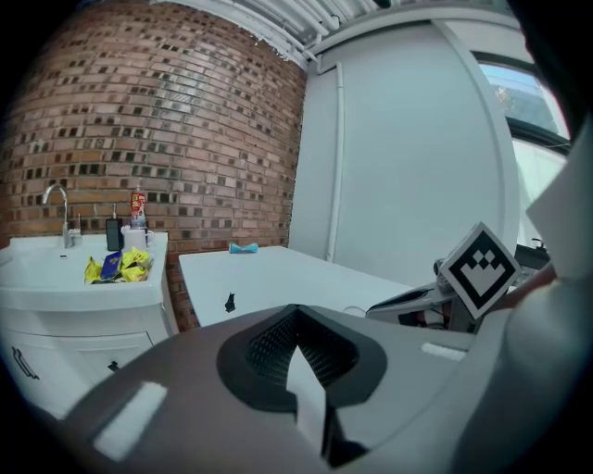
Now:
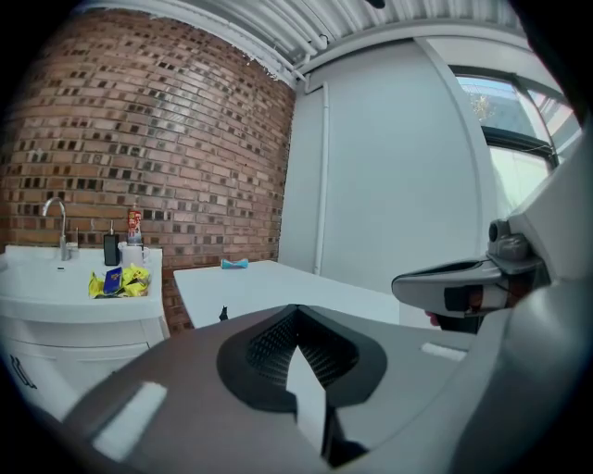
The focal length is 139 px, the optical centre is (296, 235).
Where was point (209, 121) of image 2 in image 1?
[217, 101]
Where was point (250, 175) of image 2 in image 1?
[260, 156]
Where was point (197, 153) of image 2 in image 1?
[204, 133]
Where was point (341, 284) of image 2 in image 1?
[356, 273]
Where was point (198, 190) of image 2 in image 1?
[205, 171]
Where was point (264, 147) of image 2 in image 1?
[275, 128]
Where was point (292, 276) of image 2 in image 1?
[304, 262]
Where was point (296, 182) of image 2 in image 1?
[308, 165]
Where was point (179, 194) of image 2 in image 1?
[185, 176]
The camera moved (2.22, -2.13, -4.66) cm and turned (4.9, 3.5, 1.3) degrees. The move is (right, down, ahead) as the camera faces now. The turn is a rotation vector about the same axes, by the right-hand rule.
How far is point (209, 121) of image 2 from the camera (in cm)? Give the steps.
Match in image 1: (217, 101)
Lens distortion: too large to triangulate
Estimated depth: about 63.4 cm
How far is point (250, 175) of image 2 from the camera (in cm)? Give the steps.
Match in image 1: (260, 156)
Lens distortion: too large to triangulate
Estimated depth: about 92.3 cm
